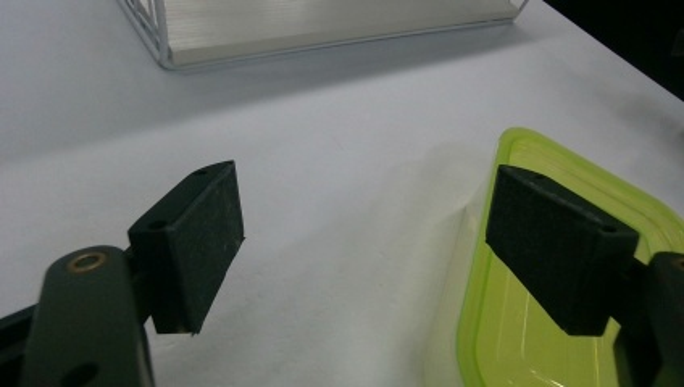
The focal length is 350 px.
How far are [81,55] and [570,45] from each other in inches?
19.61

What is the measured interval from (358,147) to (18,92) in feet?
0.567

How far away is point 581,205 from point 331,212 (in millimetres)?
118

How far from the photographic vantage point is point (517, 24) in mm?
414

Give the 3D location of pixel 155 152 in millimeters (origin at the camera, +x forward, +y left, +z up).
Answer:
(170, 91, 20)

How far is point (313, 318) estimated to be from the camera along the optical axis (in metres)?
0.146

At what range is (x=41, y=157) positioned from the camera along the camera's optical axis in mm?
151

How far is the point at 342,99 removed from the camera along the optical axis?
0.780ft

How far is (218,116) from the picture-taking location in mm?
195

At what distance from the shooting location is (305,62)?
0.816 feet

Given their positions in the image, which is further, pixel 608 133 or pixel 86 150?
pixel 608 133

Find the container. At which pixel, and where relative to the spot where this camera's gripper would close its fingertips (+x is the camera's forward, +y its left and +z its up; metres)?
[517, 321], offset (0.068, -0.083, -0.069)

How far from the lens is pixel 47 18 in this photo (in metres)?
0.200

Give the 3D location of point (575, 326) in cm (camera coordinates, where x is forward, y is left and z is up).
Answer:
(7.8, -5.2, -3.0)

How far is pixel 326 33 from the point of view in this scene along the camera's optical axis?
0.845ft

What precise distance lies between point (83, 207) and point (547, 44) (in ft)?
1.554

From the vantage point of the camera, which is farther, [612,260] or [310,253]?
[310,253]

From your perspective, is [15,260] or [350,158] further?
[350,158]
